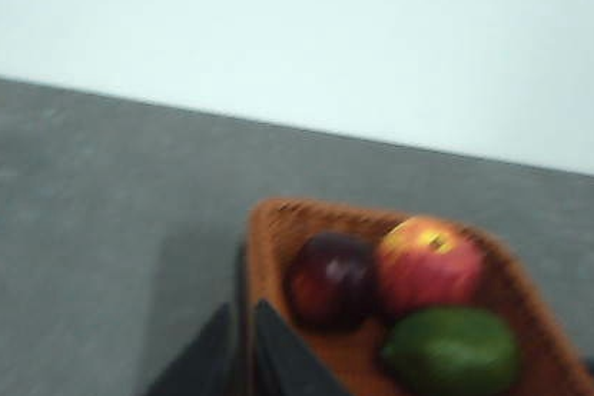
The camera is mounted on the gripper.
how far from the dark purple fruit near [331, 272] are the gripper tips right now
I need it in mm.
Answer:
Approx. 303 millimeters.
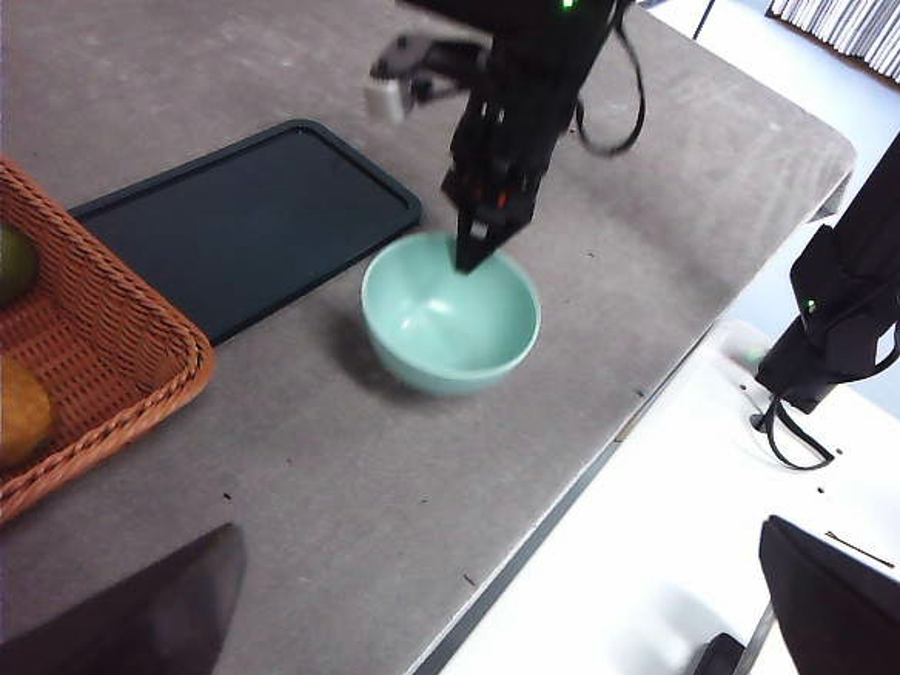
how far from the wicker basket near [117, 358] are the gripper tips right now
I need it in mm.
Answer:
Approx. 421 millimeters.
